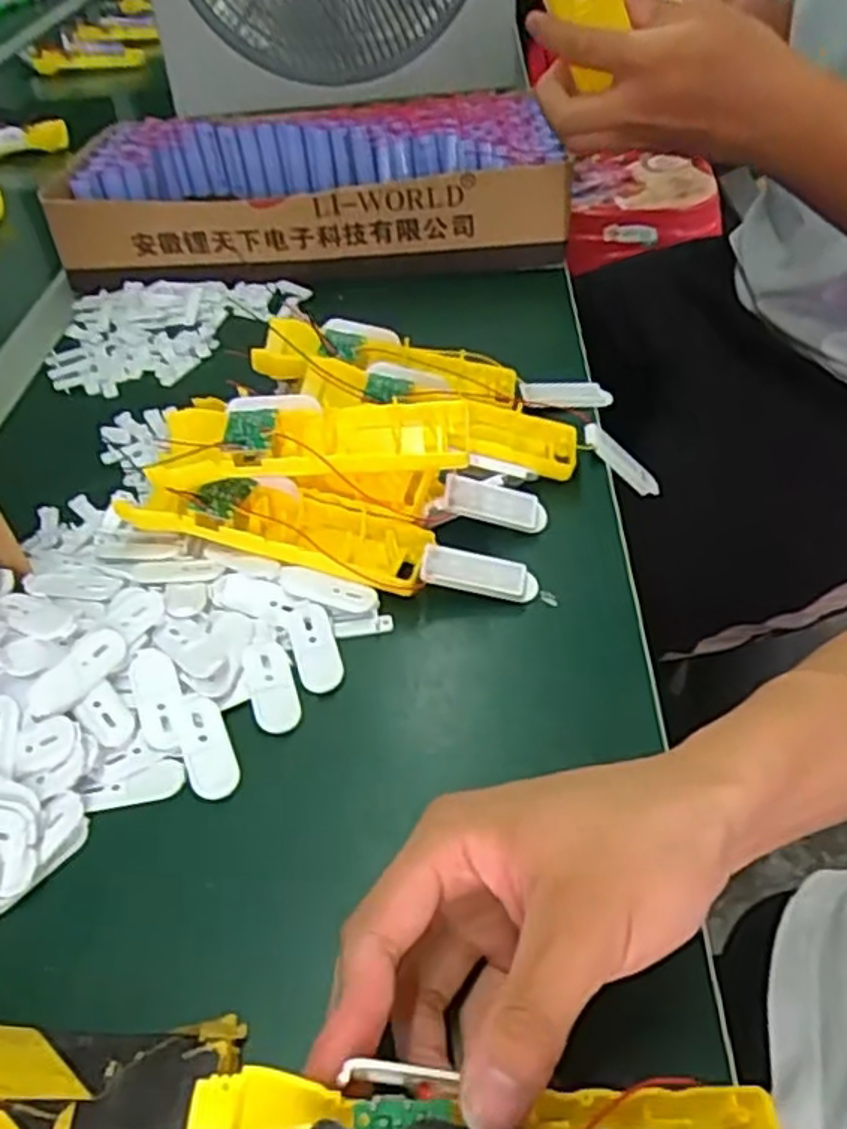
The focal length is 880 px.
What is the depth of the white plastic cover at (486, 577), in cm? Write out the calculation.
Edges: (421, 563), (538, 587)
True size ≈ 6.0 cm
Apparent size = √((538 - 421)² + (587 - 563)²) = 119 px
Distance = focal length × true size / apparent size = 880 × 6.0 / 119 = 44.4 cm
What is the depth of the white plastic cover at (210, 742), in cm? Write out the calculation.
Edges: (191, 694), (221, 800)
True size ≈ 4.7 cm
Apparent size = √((221 - 191)² + (800 - 694)²) = 110 px
Distance = focal length × true size / apparent size = 880 × 4.7 / 110 = 37.6 cm
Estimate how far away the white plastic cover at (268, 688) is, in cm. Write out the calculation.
Edges: (259, 640), (282, 735)
True size ≈ 4.4 cm
Apparent size = √((282 - 259)² + (735 - 640)²) = 98 px
Distance = focal length × true size / apparent size = 880 × 4.4 / 98 = 39.5 cm
